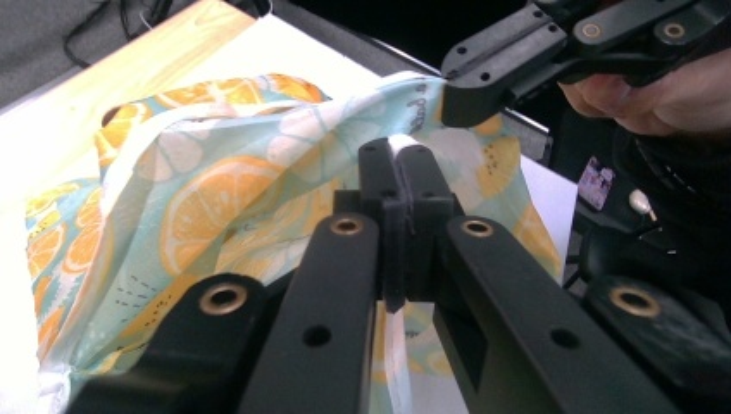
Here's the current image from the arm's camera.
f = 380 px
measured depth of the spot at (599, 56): 120 mm
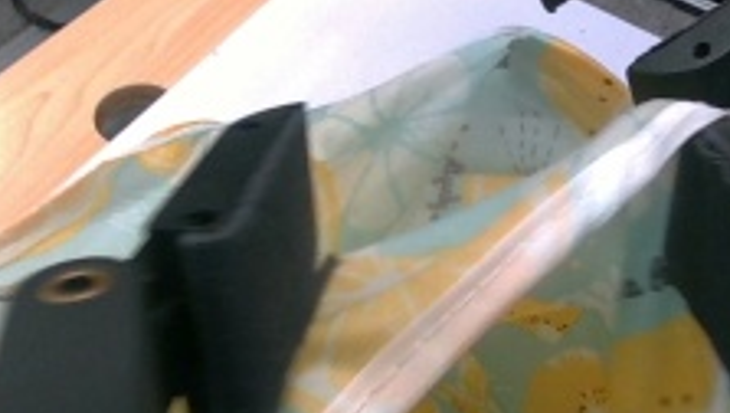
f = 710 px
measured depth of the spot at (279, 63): 447 mm
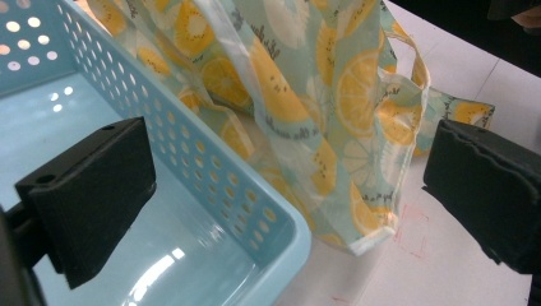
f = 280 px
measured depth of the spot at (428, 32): 481 mm
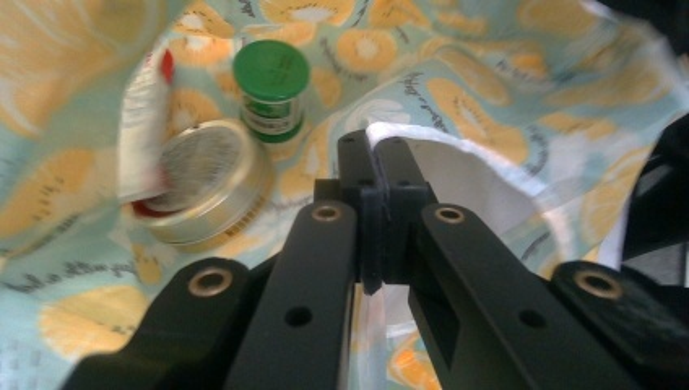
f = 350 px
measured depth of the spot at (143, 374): 44 mm
